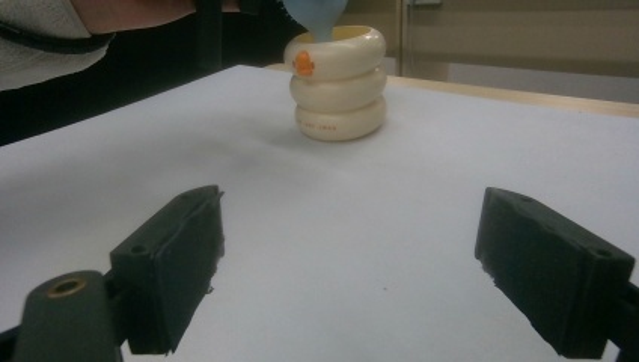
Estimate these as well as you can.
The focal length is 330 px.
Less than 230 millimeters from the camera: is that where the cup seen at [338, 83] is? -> No
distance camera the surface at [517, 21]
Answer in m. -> 1.361 meters
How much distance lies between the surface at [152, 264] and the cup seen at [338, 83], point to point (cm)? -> 27.4 centimeters
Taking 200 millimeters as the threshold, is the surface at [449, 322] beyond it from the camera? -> No
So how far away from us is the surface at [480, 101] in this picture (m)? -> 0.385 meters
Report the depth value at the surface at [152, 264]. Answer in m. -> 0.062 meters
